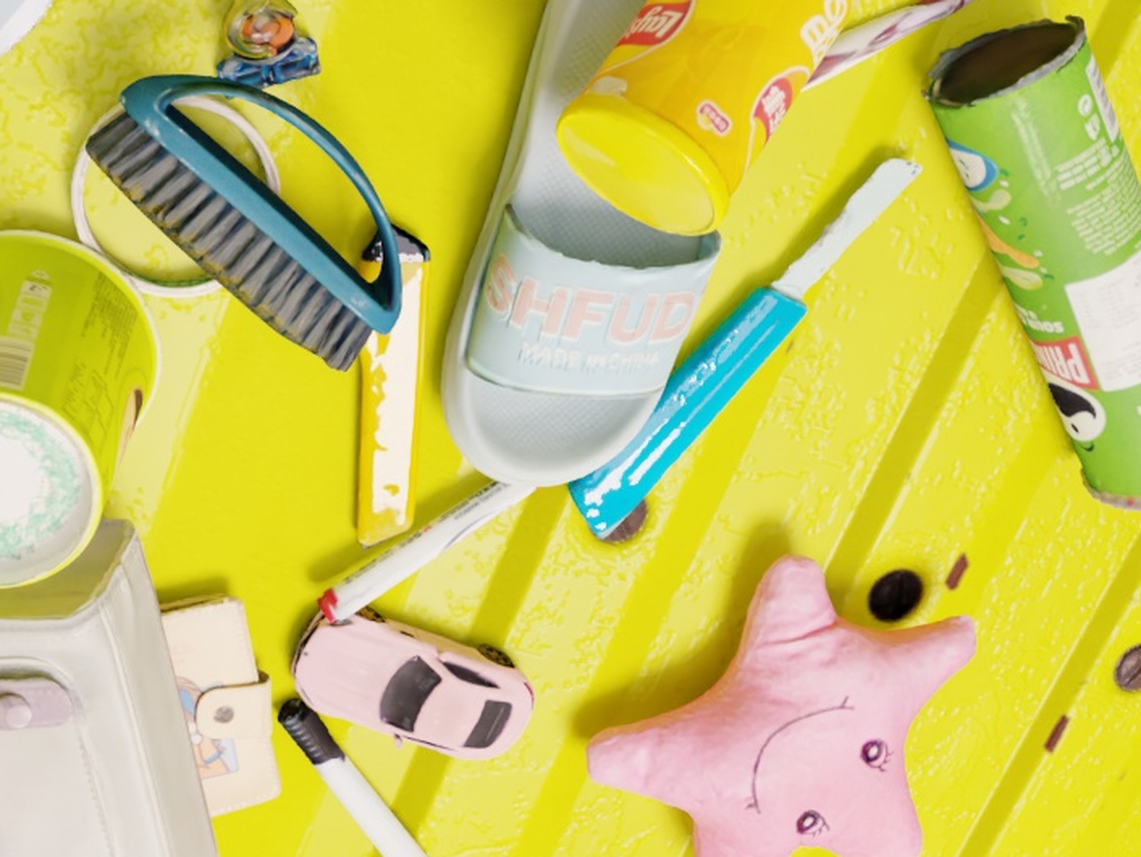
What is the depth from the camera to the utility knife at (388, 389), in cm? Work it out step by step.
Edges: (399, 228), (378, 543)
Actual span across the view ≈ 14.1 cm
Span in pixels = √((399 - 378)² + (543 - 228)²) = 316 px
Focal length ≈ 1480 px
Depth = focal length × actual span / span in pixels = 1480 × 14.1 / 316 = 66.0 cm
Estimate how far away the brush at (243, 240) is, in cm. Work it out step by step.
Edges: (129, 84), (399, 314)
Actual span across the view ≈ 14.0 cm
Span in pixels = √((399 - 129)² + (314 - 84)²) = 355 px
Depth = focal length × actual span / span in pixels = 1480 × 14.0 / 355 = 58.4 cm
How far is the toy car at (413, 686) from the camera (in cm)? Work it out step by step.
Edges: (295, 652), (530, 721)
Actual span across the view ≈ 11.7 cm
Span in pixels = √((530 - 295)² + (721 - 652)²) = 245 px
Depth = focal length × actual span / span in pixels = 1480 × 11.7 / 245 = 70.7 cm
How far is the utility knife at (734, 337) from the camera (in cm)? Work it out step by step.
Edges: (916, 165), (586, 523)
Actual span across the view ≈ 22.6 cm
Span in pixels = √((916 - 586)² + (523 - 165)²) = 487 px
Depth = focal length × actual span / span in pixels = 1480 × 22.6 / 487 = 68.7 cm
